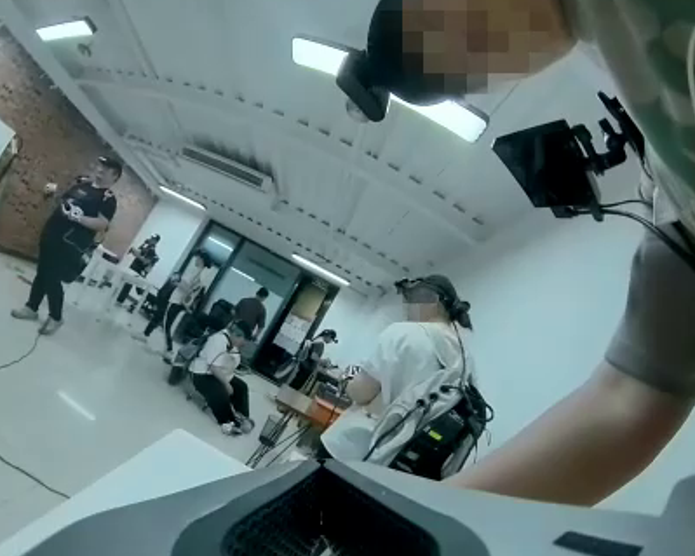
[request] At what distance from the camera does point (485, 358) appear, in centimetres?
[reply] ~151 centimetres
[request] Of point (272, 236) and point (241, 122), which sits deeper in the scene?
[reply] point (272, 236)
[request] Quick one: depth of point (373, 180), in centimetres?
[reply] ~247 centimetres
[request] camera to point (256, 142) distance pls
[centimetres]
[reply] ~290 centimetres
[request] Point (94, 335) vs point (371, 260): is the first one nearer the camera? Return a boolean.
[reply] true
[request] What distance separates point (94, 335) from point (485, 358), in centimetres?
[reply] ~370 centimetres
